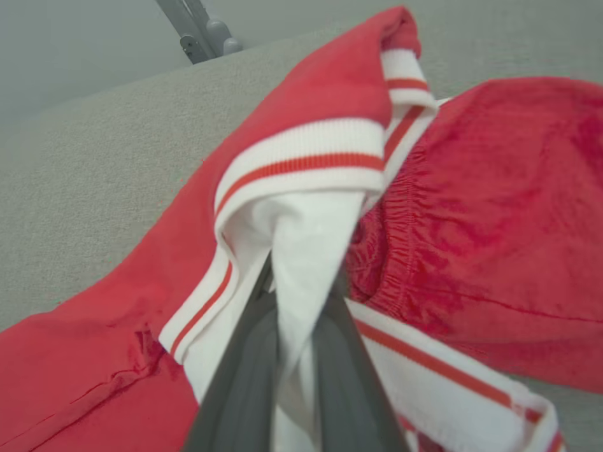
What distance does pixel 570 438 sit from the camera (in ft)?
0.534

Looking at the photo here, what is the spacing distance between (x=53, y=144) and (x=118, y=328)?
0.274 meters

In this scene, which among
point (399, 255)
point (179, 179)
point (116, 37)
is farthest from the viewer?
point (116, 37)

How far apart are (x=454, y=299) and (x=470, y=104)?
0.114 metres

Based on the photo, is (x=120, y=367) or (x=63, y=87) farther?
(x=63, y=87)

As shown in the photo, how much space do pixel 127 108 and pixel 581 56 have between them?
408 mm

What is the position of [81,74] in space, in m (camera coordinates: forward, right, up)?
(0.632, -0.477, 0.328)

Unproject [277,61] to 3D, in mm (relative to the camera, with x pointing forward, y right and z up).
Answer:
(307, -25, 164)

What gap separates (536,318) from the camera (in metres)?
0.153

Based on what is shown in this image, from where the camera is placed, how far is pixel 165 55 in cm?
61.2

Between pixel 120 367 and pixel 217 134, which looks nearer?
pixel 120 367

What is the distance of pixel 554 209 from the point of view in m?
0.178

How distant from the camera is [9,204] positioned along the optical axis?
320mm

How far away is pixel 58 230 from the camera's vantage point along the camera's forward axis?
0.931 ft

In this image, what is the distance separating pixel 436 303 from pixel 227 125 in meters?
0.221

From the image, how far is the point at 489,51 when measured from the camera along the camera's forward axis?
249 mm

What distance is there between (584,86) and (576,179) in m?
0.053

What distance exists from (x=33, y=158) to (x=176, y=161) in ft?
0.702

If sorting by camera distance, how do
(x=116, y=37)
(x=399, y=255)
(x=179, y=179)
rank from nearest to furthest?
(x=399, y=255) → (x=179, y=179) → (x=116, y=37)

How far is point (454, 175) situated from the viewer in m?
0.194

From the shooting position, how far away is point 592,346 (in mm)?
153

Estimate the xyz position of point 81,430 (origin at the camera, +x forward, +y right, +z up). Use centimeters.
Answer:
(18.2, -13.8, -12.9)
